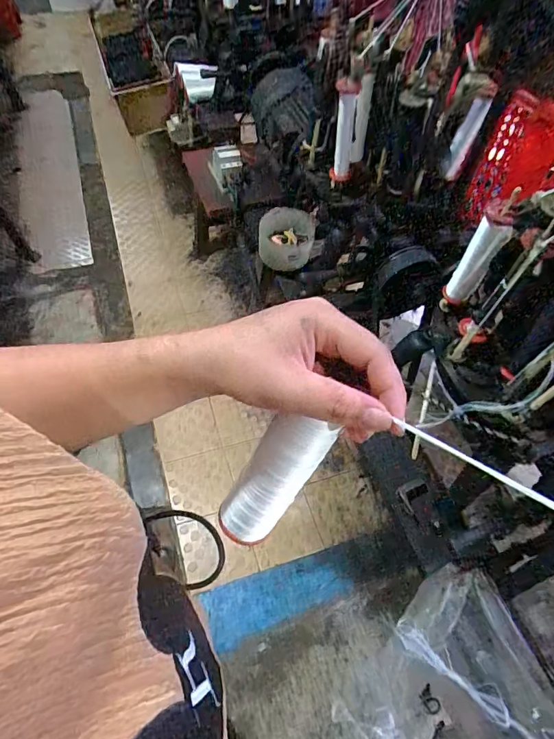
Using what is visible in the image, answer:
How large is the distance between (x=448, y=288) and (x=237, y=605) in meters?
1.023

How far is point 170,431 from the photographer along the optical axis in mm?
1495

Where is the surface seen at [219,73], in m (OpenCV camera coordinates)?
(-0.159, -0.822, 1.250)

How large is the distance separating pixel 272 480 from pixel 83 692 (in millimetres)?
146

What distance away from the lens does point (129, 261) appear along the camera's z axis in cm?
200.1

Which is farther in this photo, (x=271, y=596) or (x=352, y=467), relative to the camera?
(x=352, y=467)

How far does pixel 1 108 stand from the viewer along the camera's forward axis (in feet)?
6.892

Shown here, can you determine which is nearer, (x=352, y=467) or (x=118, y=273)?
(x=352, y=467)

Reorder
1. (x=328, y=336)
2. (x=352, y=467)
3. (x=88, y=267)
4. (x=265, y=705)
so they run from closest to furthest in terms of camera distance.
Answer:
(x=328, y=336), (x=265, y=705), (x=352, y=467), (x=88, y=267)

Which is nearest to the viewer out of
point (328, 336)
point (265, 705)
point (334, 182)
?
point (328, 336)

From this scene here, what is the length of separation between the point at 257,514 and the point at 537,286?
0.443 meters

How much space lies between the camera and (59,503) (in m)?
0.221

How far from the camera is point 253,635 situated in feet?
3.866

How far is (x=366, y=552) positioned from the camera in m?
1.299

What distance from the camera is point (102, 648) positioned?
0.209 m

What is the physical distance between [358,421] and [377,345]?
41 millimetres

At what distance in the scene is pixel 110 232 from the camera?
2.059 meters

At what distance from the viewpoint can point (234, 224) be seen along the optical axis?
180.7 cm

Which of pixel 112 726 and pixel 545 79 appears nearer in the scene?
pixel 112 726

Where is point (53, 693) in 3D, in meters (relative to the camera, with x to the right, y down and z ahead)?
(-0.092, 0.133, 0.185)

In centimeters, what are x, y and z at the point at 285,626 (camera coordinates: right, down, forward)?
(2.3, 68.5, 120.0)

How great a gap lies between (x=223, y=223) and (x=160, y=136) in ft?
1.284

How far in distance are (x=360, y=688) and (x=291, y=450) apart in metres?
1.123
